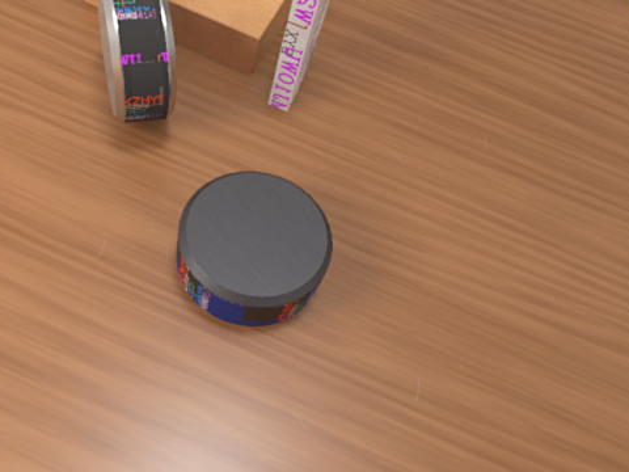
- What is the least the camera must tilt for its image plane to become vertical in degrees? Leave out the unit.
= 57
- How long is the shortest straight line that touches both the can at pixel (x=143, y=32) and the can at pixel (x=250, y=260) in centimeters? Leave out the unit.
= 5
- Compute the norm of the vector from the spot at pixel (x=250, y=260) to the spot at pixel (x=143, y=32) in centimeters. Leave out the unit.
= 14
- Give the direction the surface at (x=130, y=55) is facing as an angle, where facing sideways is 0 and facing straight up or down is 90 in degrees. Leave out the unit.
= 41
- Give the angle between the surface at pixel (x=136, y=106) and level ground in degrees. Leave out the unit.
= 86
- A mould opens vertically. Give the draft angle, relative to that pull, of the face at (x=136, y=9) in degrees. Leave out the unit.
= 74
